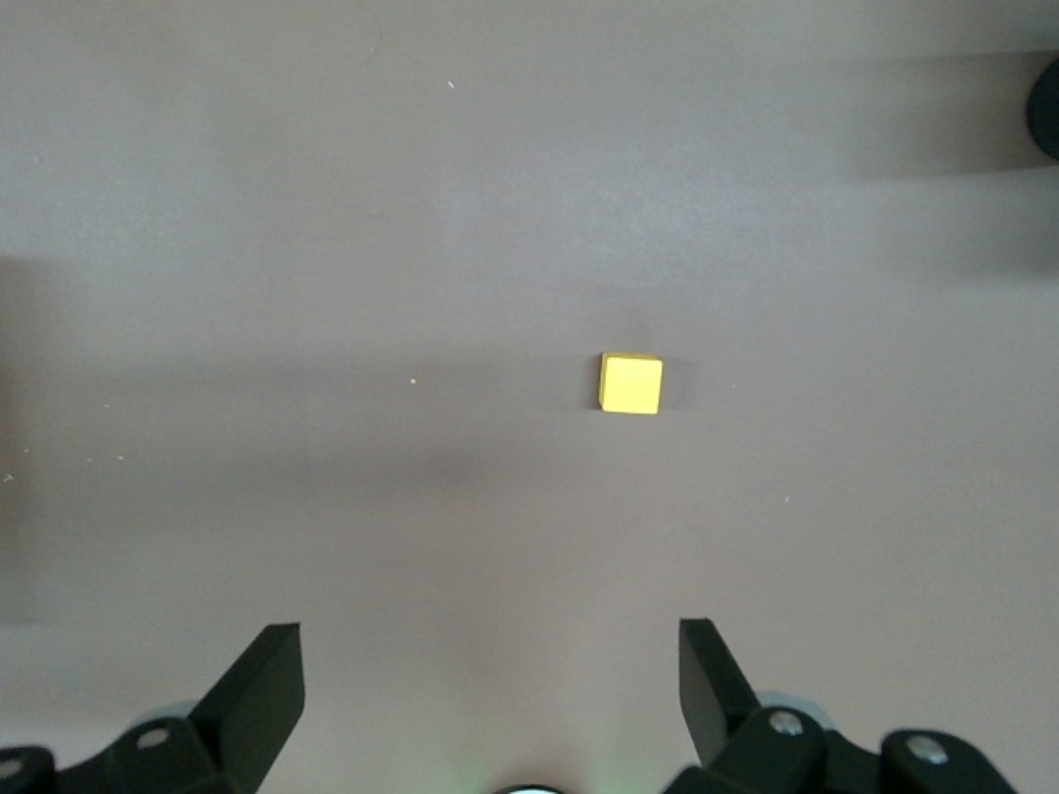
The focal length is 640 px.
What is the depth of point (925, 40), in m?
0.55
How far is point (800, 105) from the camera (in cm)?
56.7
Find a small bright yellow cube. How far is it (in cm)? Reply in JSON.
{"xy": [631, 379], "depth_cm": 57.5}
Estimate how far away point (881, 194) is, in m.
0.58
